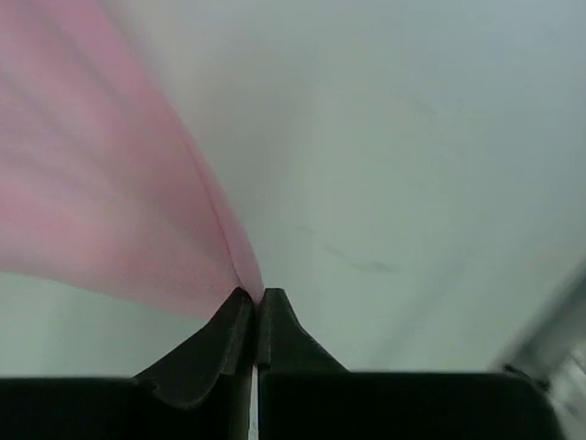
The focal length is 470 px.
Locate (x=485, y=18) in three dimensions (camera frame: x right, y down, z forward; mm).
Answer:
(95, -99, 241)

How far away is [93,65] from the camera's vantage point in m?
0.23

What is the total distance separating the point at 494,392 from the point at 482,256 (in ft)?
0.92

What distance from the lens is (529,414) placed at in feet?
0.10

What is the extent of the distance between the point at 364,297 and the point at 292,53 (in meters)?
0.15

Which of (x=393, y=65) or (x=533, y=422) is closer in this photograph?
(x=533, y=422)

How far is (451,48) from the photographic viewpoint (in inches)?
9.67

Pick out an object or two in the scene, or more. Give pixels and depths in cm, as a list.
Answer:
- pink cloth (46, 158): 23.7 cm

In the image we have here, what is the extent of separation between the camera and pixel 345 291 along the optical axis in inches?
11.79

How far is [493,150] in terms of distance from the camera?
0.875 ft

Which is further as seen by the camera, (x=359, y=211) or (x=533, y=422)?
(x=359, y=211)

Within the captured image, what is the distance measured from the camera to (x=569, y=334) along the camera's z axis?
316 mm

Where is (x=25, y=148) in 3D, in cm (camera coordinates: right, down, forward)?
(-13.4, -3.6, 23.3)

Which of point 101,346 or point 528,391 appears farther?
point 101,346

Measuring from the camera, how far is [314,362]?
8.6cm

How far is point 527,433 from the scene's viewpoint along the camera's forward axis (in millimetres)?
31

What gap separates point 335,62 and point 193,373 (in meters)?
0.20

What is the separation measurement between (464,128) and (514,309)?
0.13 metres
